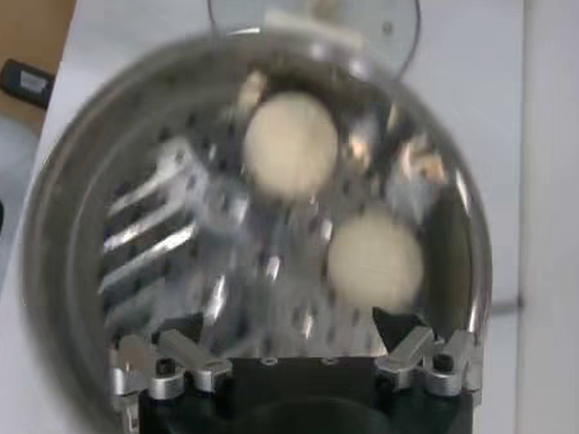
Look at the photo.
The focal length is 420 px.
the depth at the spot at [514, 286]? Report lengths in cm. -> approximately 52.9 centimeters
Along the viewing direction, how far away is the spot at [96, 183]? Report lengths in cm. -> approximately 31.4 centimeters
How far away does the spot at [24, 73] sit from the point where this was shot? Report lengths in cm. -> approximately 115.6 centimeters
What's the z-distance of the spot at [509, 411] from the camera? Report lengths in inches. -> approximately 19.5 inches
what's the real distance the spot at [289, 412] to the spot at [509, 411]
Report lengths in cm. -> approximately 47.5 centimeters
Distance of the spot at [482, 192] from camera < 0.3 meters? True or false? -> false
